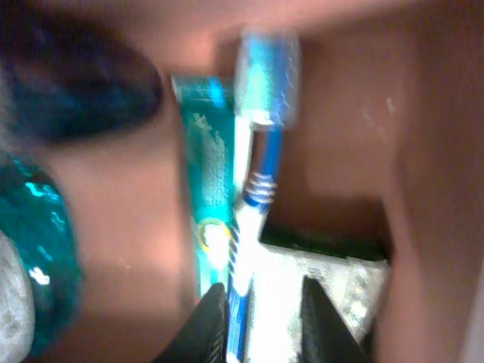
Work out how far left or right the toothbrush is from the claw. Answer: Right by 0.7 cm
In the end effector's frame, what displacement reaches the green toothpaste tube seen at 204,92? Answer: Left by 2.2 cm, up by 4.6 cm, forward by 7.9 cm
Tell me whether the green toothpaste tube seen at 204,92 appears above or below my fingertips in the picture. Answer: Above
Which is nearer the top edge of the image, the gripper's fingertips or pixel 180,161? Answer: Pixel 180,161
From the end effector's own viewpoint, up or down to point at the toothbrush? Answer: Up
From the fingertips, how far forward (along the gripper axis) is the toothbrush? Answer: About 6.8 cm
